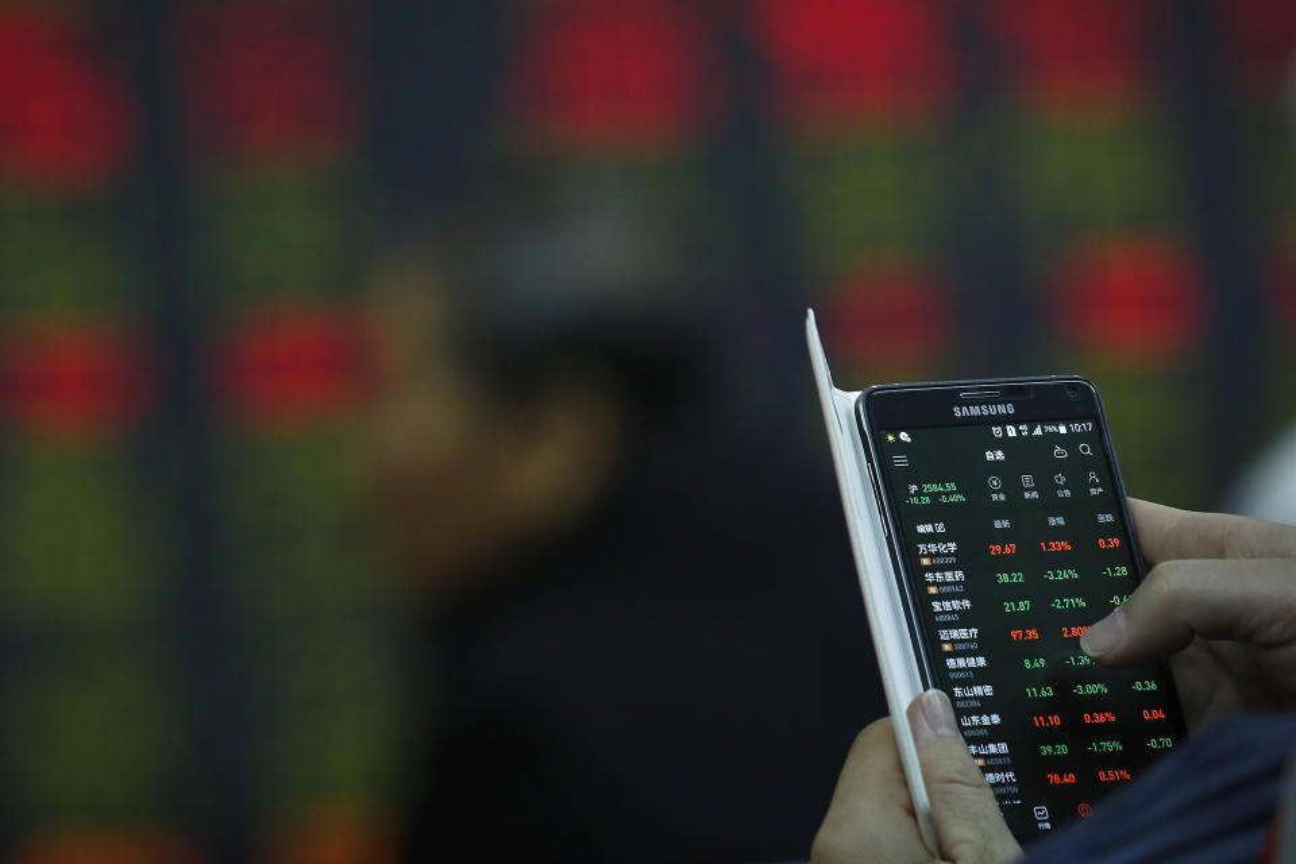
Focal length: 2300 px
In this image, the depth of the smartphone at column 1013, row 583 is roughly seventy-two centimetres.
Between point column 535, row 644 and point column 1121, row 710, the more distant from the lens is point column 535, row 644.
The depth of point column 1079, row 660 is seventy-one centimetres.
